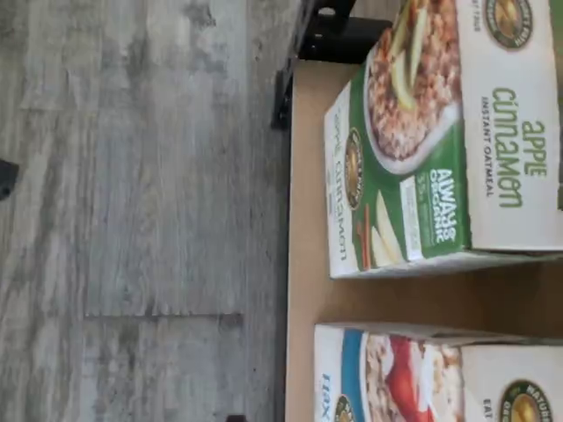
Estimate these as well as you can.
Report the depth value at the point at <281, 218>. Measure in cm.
48.0 cm
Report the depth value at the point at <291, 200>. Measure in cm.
40.3 cm
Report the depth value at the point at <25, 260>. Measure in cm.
44.4 cm
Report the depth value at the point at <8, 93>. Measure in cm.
46.7 cm
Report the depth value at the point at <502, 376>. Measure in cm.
19.0 cm
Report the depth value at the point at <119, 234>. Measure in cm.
45.7 cm
